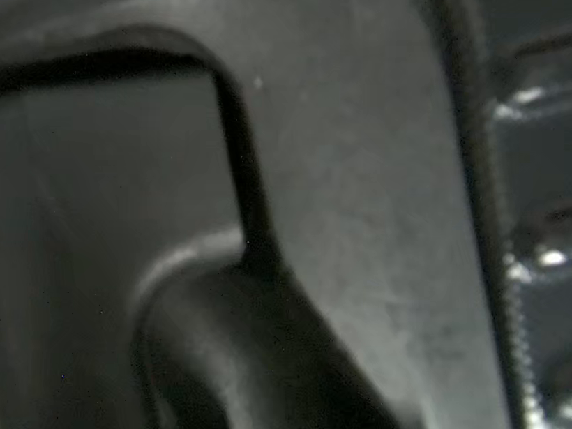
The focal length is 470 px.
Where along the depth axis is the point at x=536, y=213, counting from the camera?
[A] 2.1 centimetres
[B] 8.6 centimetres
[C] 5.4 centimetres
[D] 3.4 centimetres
B
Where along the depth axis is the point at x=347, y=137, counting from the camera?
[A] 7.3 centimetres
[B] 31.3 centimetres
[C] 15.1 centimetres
A
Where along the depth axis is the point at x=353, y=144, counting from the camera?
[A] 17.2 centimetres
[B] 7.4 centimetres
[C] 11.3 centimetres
B
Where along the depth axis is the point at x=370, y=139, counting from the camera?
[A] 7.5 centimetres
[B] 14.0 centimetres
A
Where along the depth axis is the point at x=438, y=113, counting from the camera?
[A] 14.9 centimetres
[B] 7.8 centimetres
B
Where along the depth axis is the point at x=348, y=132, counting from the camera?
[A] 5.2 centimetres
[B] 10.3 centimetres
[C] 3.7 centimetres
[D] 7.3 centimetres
D
